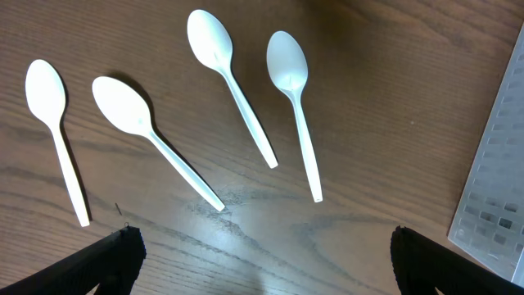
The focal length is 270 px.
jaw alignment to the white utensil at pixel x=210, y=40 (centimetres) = 5.1 left; 5.3 up
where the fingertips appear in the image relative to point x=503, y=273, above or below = above
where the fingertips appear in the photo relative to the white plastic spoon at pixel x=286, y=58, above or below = below
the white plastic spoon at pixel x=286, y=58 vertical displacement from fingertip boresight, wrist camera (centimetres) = 3.7 up
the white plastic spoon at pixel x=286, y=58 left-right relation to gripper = right
